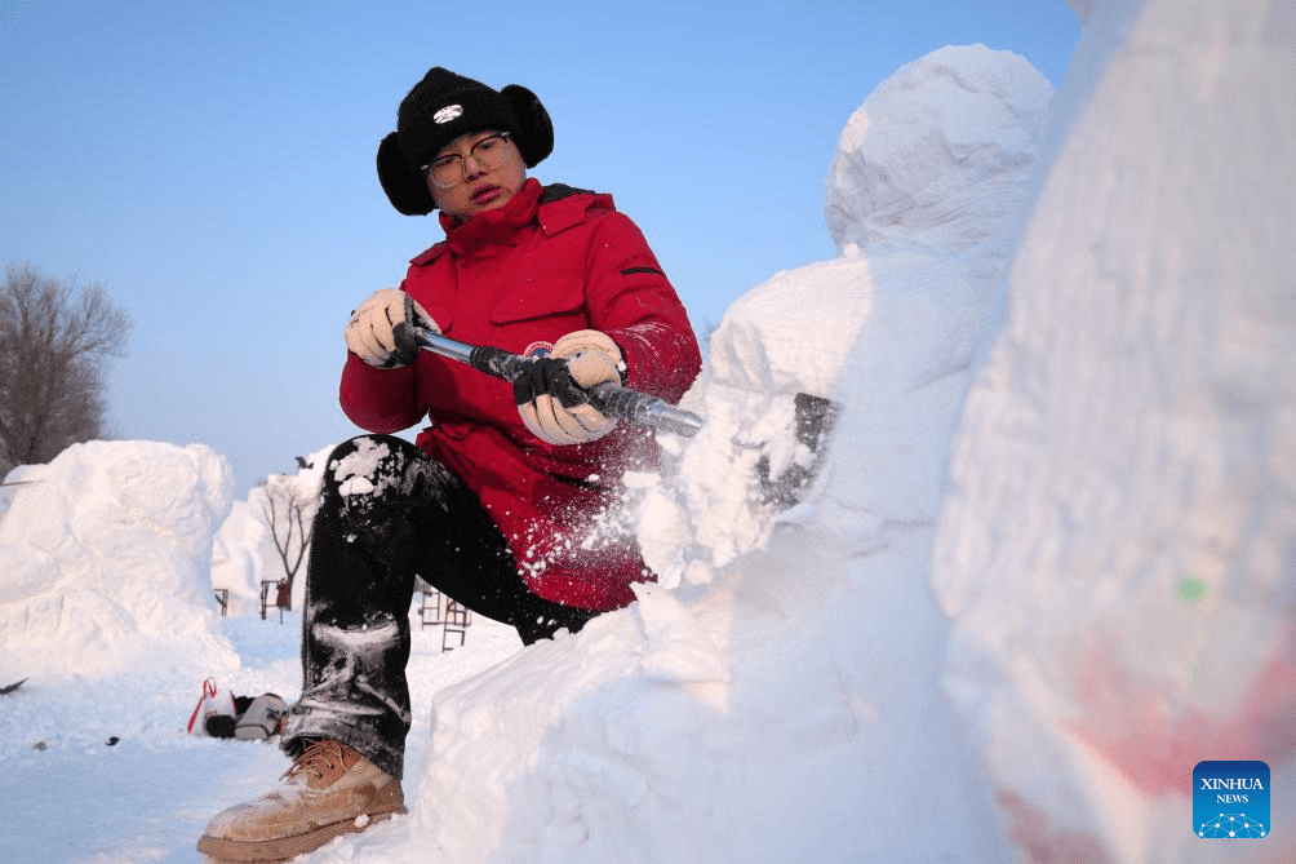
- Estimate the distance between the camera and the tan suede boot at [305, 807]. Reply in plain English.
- Looking through the camera, the tan suede boot at [305, 807] is about 1.48 meters away.
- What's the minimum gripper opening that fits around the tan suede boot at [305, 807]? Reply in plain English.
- The breadth of the tan suede boot at [305, 807] is about 0.10 meters.
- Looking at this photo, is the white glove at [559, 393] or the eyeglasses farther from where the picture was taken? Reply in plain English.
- Of the white glove at [559, 393] and the eyeglasses, the more distant from the viewpoint is the eyeglasses.
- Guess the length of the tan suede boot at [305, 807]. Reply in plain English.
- In real life, the tan suede boot at [305, 807] is about 0.25 meters long.
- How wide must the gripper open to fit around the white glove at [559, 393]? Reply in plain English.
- Width-wise, the white glove at [559, 393] comes in at 0.12 meters.
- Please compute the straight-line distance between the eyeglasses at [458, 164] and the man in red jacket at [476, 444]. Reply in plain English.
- The man in red jacket at [476, 444] lies at a distance from the eyeglasses at [458, 164] of about 0.47 meters.
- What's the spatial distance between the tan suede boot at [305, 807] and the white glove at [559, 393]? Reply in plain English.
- From the tan suede boot at [305, 807] to the white glove at [559, 393] it is 0.60 meters.
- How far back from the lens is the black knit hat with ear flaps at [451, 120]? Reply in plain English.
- The z-distance from the camera to the black knit hat with ear flaps at [451, 120] is 1.93 meters.
